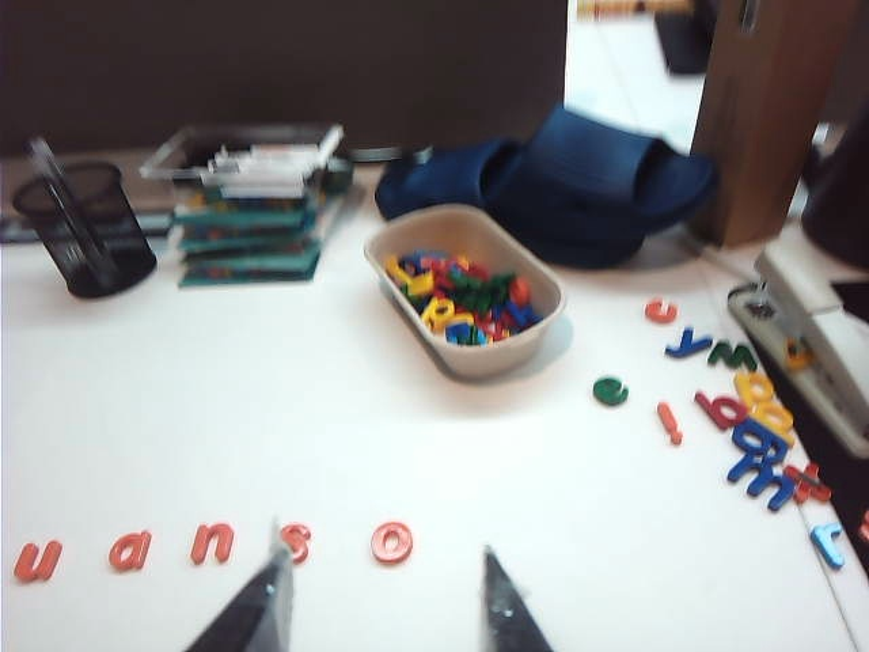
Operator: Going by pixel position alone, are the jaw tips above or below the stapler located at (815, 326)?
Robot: below
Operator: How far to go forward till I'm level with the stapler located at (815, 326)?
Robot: 11.2 in
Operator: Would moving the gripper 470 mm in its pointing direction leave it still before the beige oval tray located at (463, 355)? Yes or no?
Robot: no
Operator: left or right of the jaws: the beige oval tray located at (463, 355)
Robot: right
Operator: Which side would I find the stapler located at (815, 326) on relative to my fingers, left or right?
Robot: right
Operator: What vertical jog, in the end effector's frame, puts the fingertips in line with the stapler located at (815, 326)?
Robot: down 5.1 in
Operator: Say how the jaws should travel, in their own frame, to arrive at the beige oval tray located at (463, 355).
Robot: right 0.7 in, then down 6.2 in, then forward 11.3 in
